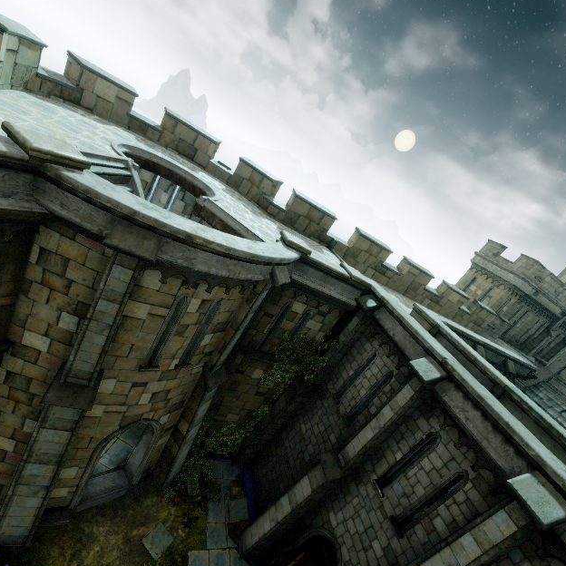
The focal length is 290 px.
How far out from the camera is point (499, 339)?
22.9 m

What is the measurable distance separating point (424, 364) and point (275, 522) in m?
7.73

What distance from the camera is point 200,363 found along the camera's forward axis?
934 centimetres

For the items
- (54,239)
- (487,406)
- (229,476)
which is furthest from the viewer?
(229,476)

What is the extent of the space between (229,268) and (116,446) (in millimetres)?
9995

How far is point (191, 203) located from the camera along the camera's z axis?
14.5 metres

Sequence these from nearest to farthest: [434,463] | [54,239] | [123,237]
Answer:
[123,237] → [54,239] → [434,463]

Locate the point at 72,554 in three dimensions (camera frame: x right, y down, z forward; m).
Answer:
(-6.39, 8.23, 8.73)

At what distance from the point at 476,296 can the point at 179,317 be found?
23.4 meters

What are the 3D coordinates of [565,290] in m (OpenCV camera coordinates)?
(21.59, 0.58, 22.32)

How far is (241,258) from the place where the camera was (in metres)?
6.87

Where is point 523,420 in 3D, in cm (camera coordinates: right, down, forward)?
(723, 412, 875)

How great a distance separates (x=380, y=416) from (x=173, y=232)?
7.89m

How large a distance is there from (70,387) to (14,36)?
8.73 m

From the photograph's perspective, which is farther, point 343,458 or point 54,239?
point 343,458

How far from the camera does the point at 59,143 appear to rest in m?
5.28

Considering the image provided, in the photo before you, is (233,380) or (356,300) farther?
(233,380)

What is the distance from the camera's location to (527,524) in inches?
215

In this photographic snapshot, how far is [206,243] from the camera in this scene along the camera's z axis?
6070 millimetres

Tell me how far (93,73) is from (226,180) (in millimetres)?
5905

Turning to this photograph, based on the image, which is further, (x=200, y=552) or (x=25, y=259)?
(x=200, y=552)

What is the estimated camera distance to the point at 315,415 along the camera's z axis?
1181cm

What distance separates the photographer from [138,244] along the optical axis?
18.1 feet
